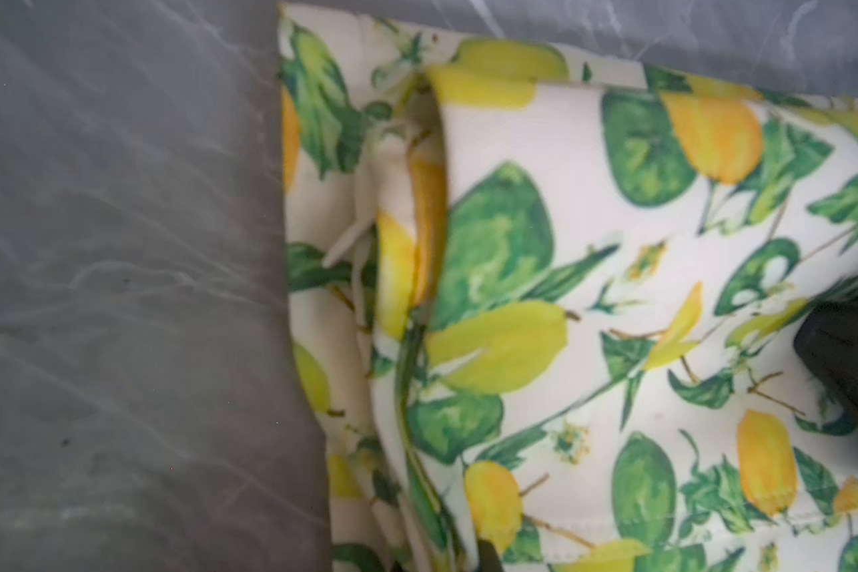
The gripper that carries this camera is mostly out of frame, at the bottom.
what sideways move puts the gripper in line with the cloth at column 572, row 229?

1.9 cm to the right

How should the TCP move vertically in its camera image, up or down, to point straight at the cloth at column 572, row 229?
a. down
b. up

b.

